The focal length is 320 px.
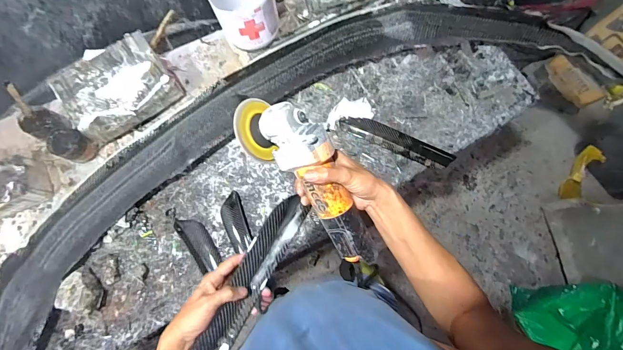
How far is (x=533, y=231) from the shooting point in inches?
60.03

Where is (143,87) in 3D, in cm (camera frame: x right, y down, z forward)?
(-40.3, -21.1, 77.9)

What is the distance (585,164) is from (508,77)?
96.3 centimetres

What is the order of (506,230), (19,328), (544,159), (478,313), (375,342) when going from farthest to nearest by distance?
(544,159), (506,230), (19,328), (478,313), (375,342)

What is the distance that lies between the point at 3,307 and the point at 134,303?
28.4 centimetres

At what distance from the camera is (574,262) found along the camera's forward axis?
4.424 ft

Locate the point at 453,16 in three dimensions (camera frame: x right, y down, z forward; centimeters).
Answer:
(37.5, -42.0, 85.9)

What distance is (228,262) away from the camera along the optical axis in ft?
1.554

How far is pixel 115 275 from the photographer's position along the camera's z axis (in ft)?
2.548

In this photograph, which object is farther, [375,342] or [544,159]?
[544,159]

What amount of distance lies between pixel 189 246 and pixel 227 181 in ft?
0.589

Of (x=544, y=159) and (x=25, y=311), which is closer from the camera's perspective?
(x=25, y=311)

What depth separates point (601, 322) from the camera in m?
1.219

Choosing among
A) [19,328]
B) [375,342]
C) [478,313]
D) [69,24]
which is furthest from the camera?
[69,24]

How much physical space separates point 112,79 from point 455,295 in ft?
2.766

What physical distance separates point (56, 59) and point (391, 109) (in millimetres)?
1472

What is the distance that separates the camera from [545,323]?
137.4 centimetres

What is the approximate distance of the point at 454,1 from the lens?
0.879 m

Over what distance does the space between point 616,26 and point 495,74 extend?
3.215ft

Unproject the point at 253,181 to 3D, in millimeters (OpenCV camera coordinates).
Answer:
(-147, 16, 822)

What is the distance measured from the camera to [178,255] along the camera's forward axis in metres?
0.781

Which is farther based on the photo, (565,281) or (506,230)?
(506,230)

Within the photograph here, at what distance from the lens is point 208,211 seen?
80.3 cm
